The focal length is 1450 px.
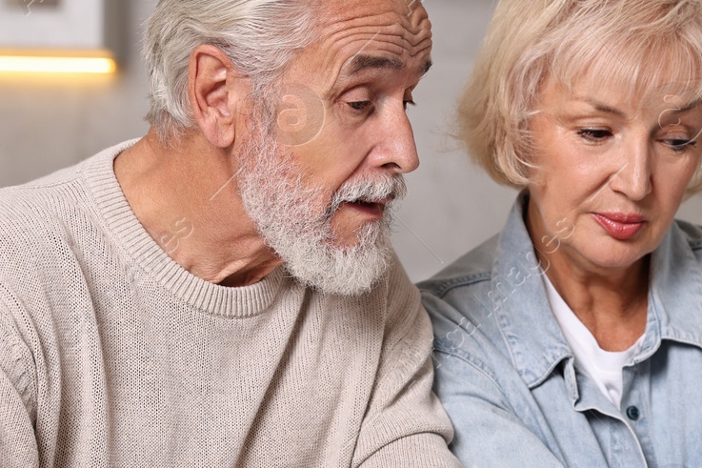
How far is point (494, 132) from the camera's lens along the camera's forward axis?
5.72 feet

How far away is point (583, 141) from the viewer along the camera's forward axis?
1632 millimetres

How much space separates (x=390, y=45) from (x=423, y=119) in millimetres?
2367

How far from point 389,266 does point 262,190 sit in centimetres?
22

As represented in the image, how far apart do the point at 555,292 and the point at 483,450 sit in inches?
10.6

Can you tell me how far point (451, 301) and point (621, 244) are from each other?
0.24 metres

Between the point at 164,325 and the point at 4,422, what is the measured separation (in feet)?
0.74

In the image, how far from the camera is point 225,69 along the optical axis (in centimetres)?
143

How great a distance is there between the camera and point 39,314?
1.31m

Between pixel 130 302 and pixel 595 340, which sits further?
pixel 595 340

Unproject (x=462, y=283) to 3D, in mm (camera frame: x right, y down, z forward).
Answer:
(134, 60, 1746)

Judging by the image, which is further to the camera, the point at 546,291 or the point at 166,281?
the point at 546,291

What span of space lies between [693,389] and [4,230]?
76 centimetres

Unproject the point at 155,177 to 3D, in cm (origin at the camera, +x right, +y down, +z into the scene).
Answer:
(-19, -5, 146)

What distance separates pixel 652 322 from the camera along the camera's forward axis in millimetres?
1631

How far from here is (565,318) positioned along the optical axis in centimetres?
168

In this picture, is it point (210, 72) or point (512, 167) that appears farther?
point (512, 167)

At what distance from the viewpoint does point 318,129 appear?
4.60 ft

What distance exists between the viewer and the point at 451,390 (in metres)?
1.59

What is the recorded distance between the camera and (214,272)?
1.46 m

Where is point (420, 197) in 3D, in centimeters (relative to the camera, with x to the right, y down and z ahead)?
(18, -9, 375)
